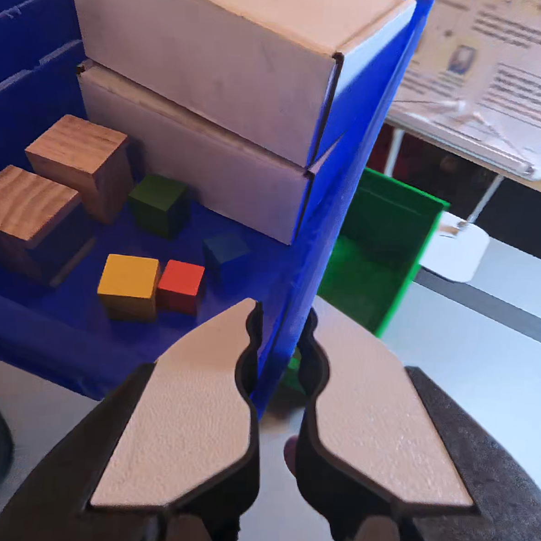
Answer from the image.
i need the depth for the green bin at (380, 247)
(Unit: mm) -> It's about 540 millimetres away.
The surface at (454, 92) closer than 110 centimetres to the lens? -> yep
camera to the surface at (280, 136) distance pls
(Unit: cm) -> I'd estimate 20.2 centimetres.
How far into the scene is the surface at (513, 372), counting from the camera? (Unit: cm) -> The depth is 41.5 centimetres.
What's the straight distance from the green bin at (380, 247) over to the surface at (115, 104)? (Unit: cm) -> Approximately 40.0 centimetres.
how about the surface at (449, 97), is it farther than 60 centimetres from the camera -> nope
